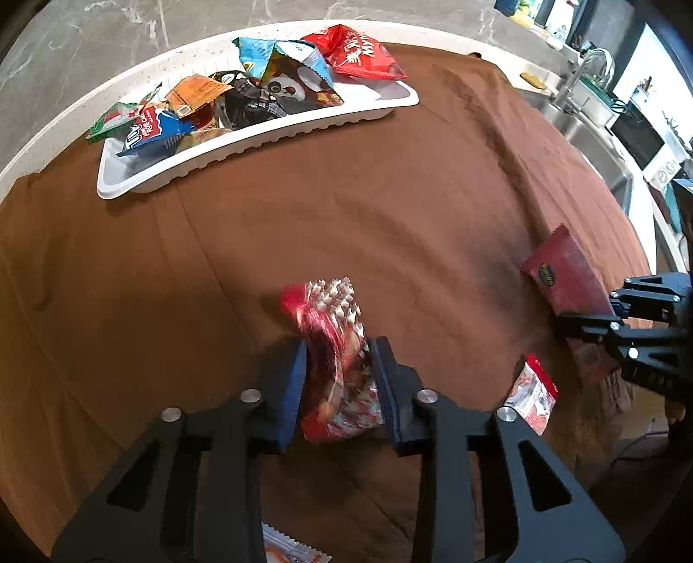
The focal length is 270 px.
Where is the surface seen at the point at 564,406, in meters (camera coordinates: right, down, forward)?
(0.179, 0.095, 0.153)

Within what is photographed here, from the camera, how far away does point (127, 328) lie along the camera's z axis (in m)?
0.130

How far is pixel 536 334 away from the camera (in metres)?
0.172

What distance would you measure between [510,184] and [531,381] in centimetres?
19.8

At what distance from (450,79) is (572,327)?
390 mm

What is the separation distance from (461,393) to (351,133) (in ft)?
0.732

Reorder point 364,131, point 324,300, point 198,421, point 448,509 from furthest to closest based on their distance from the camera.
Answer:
point 364,131 → point 324,300 → point 198,421 → point 448,509

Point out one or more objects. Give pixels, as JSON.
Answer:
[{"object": "sink", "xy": [597, 143]}, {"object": "white tray", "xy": [259, 138]}]

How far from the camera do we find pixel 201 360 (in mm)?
134

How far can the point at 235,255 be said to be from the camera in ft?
0.521

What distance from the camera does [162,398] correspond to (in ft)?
0.397

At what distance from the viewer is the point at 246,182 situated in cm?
17.9

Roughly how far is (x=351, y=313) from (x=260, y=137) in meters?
0.157

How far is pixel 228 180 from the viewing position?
0.177 metres

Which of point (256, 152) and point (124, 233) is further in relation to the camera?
point (256, 152)

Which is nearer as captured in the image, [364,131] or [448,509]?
[448,509]

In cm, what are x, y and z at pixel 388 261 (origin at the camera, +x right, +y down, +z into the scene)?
(2.9, -1.9, 17.4)

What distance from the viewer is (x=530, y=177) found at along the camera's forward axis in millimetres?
247
